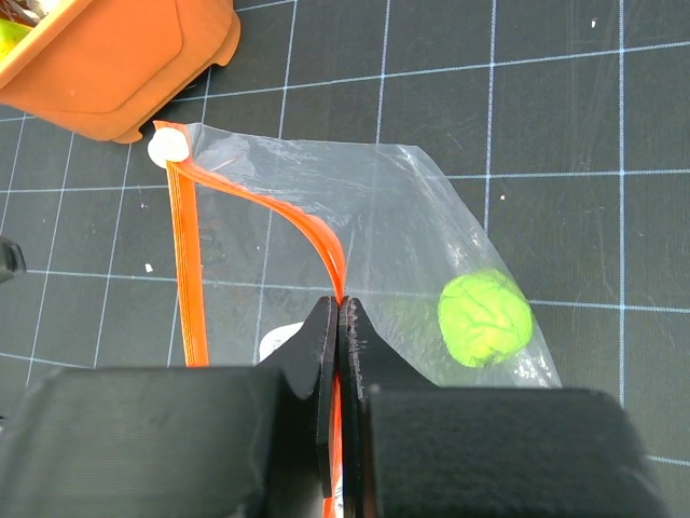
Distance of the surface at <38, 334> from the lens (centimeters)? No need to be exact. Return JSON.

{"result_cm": 52}

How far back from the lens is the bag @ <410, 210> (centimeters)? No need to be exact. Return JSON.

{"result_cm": 39}

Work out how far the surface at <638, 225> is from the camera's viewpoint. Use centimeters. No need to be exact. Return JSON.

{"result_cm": 33}

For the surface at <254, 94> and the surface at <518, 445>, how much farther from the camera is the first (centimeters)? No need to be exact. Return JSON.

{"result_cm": 44}

